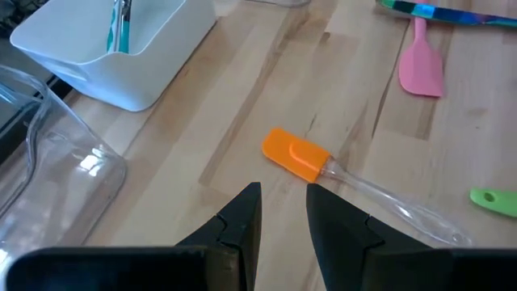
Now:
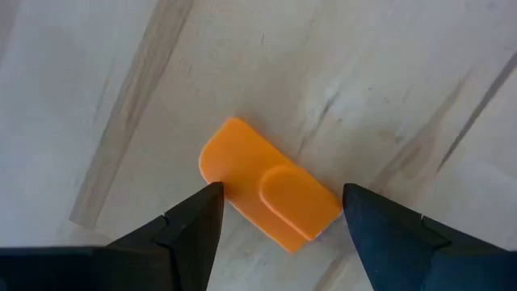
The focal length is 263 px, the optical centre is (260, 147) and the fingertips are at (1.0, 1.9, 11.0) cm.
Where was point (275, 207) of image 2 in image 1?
[298, 157]
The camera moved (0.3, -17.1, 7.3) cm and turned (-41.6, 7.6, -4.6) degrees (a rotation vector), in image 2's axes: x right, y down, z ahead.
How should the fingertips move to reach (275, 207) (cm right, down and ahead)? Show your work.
In image 1: (298, 157)
Lens distortion: small
With the camera's turn undone = (298, 157) rotated by (41.6, -7.6, 4.6) degrees = (275, -65)
Shift in y = -65 - 207 = -272 px
Pixels from centre = -65 - 147 = -212 px
Depth = (focal length × move down - pixels from centre × move ahead) / shift = (263 × (-17.1) - (-212) × 7.3) / (-272) = (-4497.3 - (-1547.6)) / (-272) = -2949.7 / (-272) = 10.8 cm
Right of the camera = (x - centre x) × depth / focal length = (275 - 260) × 10.8 / 263 = 0.6 cm
Down from the camera = (y - centre y) × depth / focal length = (207 - 147) × 10.8 / 263 = 2.5 cm
From the fingertips = (right, down, depth) - fingertips = (0.6, 2.5, 10.8) - (1.0, 1.9, 11.0) = (-0.4, 0.6, -0.2) cm
If I closed now, would that point be between the fingertips? yes
